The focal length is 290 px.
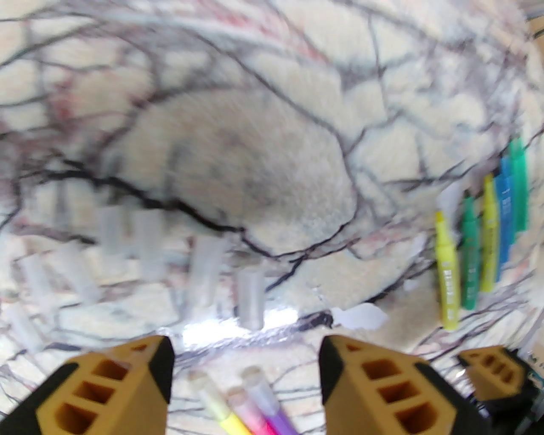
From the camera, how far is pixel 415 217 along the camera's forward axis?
0.172 meters

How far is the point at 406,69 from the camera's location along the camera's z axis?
16.0 centimetres

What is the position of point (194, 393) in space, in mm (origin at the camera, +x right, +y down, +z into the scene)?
(-35, 125, 159)

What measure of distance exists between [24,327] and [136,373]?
147mm

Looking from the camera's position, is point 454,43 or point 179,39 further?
point 454,43

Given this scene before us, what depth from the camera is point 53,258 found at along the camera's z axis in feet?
0.439

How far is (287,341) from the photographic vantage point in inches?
6.49

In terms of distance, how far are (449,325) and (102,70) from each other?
1.058ft

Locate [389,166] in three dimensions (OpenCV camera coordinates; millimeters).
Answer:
(92, -27, 164)

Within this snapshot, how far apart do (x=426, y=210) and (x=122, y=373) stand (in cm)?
20.3

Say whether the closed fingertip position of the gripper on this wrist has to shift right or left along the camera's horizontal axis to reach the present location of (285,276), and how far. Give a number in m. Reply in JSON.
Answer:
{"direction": "right", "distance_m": 0.027}

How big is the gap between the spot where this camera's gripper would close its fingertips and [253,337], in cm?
7.7

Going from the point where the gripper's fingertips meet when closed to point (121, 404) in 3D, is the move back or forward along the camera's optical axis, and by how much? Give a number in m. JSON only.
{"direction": "back", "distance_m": 0.044}

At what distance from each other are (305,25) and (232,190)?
11.2cm

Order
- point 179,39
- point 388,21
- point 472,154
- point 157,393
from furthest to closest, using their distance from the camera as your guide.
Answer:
point 472,154, point 388,21, point 179,39, point 157,393

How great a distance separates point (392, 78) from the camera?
6.22 inches

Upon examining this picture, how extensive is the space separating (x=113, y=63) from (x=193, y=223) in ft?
0.332

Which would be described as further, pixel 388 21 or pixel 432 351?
pixel 432 351

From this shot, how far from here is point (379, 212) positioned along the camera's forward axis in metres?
0.166

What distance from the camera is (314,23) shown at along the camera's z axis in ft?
0.475

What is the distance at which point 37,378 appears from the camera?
0.450ft

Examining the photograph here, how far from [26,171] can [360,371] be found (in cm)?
18.4

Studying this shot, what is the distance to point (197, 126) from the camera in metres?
0.141

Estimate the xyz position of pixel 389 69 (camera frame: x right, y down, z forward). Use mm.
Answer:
(97, -95, 157)

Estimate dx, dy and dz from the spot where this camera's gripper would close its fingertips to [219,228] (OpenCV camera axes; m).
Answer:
(-0.010, -0.035, 0.057)

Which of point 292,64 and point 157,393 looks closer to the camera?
point 157,393

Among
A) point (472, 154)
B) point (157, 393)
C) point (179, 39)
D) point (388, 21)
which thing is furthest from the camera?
point (472, 154)
